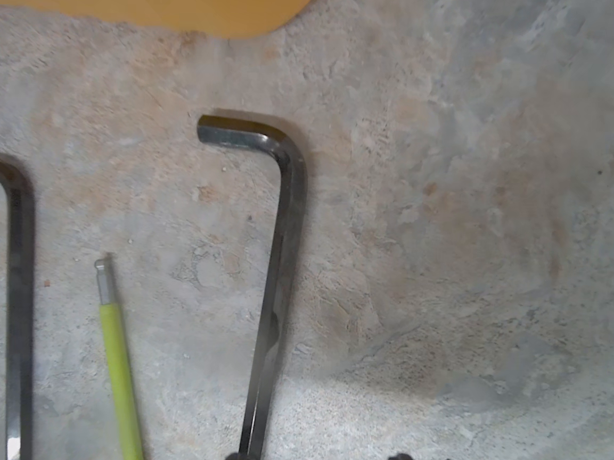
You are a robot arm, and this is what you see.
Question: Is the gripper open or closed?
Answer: The gripper looks open, with its two dark tips apart at the bottom edge.

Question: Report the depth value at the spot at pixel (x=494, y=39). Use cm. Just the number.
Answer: 14.1

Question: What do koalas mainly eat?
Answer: Eucalyptus leaves

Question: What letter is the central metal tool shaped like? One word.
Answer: L

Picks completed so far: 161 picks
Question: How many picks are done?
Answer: 161 picks

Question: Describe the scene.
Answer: Two dark metal hex keys lie on a mottled grey and tan surface, one of them cut off at the left edge. Between them is a thin yellow-green stick with a metal tip. Part of a smooth orange-yellow object shows at the top.

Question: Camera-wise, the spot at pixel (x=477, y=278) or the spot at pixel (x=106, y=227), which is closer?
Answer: spot at pixel (x=477, y=278)

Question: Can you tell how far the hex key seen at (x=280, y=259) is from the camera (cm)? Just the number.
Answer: 14.8

